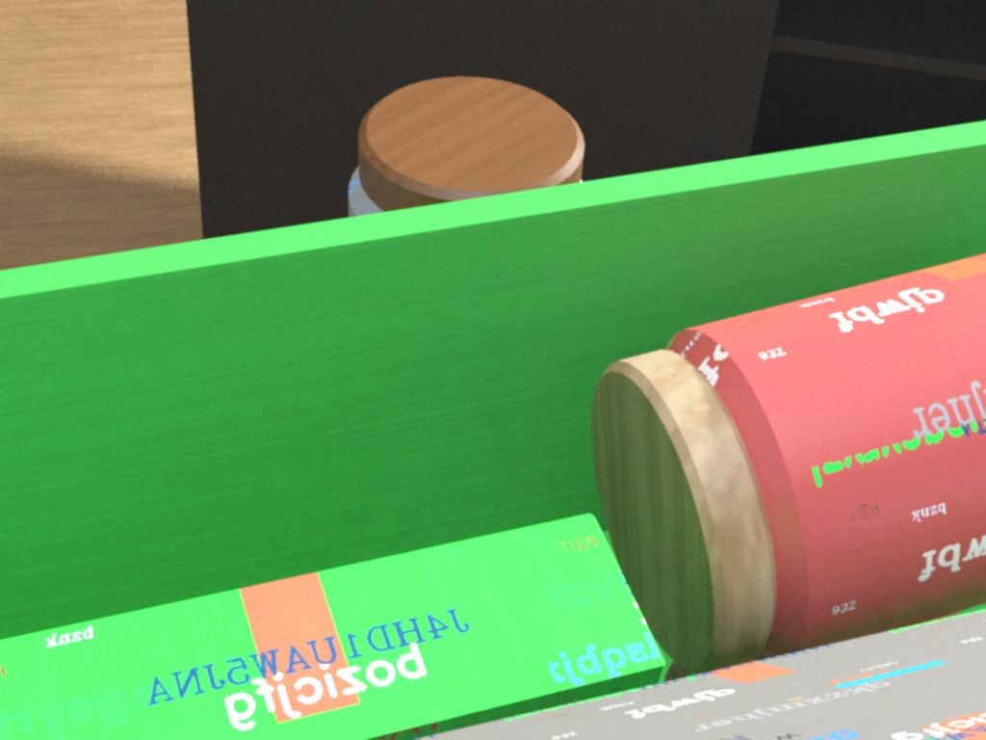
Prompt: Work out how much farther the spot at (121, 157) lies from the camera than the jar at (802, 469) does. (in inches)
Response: It's 72.6 inches deeper.

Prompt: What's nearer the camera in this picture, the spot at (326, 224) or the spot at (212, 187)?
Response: Going with the spot at (326, 224).

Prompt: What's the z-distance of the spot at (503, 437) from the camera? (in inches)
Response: 17.0 inches, roughly.

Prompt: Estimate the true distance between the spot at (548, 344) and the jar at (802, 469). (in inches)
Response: Roughly 3.6 inches.

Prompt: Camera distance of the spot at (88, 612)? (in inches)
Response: Approximately 16.6 inches.

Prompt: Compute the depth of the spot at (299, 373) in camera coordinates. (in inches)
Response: I'd estimate 15.5 inches.

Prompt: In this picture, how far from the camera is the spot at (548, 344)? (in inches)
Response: 16.3 inches, roughly.

